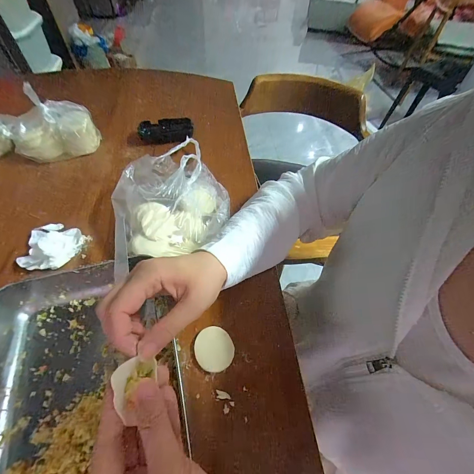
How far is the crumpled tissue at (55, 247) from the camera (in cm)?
36.5
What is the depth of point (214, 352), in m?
0.29
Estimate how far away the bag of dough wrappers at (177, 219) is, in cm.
41.7
